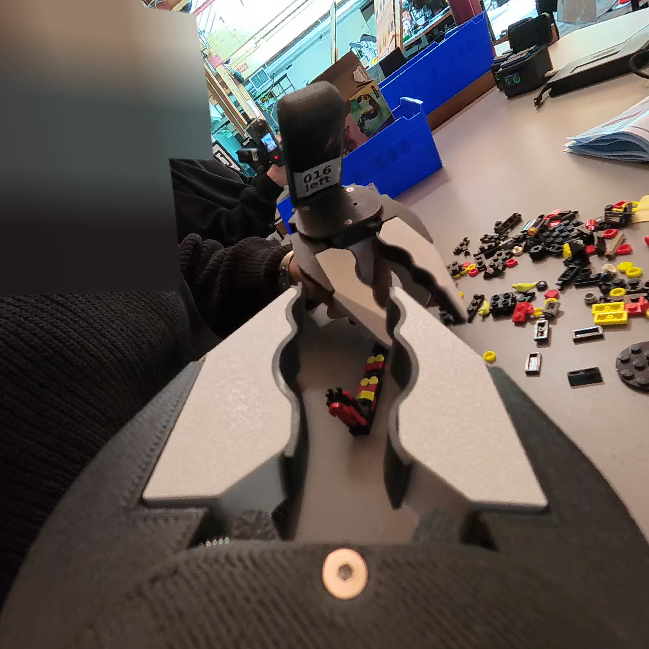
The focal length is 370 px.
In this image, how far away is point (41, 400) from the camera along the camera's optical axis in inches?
7.90

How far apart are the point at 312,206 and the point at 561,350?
0.209 m

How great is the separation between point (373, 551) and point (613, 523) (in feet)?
0.133

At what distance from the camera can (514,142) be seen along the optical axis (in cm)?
49.0

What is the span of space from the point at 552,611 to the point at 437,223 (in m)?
0.455

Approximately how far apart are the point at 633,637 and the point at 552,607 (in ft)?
0.039

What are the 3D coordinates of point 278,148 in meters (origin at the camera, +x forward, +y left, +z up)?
(1.031, 0.122, 0.494)

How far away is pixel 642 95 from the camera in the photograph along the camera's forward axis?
37.8 cm

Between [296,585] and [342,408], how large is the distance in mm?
209

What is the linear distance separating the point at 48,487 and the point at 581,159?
503 millimetres

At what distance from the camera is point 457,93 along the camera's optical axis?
0.782 meters

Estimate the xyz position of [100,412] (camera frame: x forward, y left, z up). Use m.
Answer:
(0.224, 0.130, -0.051)

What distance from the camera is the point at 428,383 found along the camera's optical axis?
3.39 inches

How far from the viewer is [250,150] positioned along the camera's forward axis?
1.141 m

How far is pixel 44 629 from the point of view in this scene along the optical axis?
0.051m

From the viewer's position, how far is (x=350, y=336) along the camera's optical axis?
38.6cm

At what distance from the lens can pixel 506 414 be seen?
0.077 m

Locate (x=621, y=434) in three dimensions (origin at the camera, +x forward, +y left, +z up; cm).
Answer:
(16.7, -14.4, -5.3)
